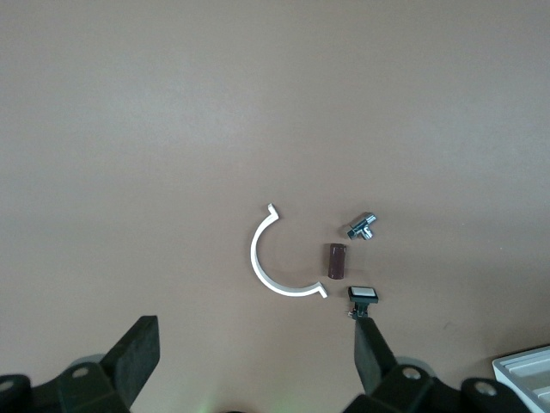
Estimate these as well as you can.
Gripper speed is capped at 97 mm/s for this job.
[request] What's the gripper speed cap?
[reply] 97 mm/s
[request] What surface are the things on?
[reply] A plain greyish-beige surface
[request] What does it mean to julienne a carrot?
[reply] Cut it into thin matchsticks
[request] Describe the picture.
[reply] Two black gripper fingers reach over a plain surface holding a white curved piece, a dark brown cylinder, a shiny metal fitting and a small black part, with the corner of a pale tray at the lower right.
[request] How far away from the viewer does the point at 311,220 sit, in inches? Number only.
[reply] 24.2
